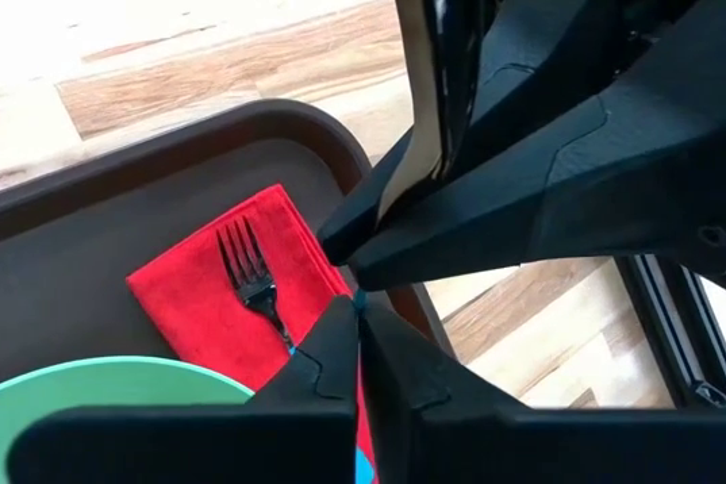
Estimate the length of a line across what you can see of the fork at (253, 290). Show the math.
Physical size ≈ 2.4 cm
Edges: (240, 296), (273, 282)
Apparent size = √((273 − 240)² + (296 − 282)²) = 36 px
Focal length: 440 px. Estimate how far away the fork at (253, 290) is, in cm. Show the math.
Distance = focal length × physical size ÷ apparent size = 440 × 2.4 ÷ 36 = 29.3 cm
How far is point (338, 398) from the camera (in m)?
0.061
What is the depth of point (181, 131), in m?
0.266
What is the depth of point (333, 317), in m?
0.092
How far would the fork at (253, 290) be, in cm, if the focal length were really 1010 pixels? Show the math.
Distance = focal length × physical size ÷ apparent size = 1010 × 2.4 ÷ 36 = 67.3 cm
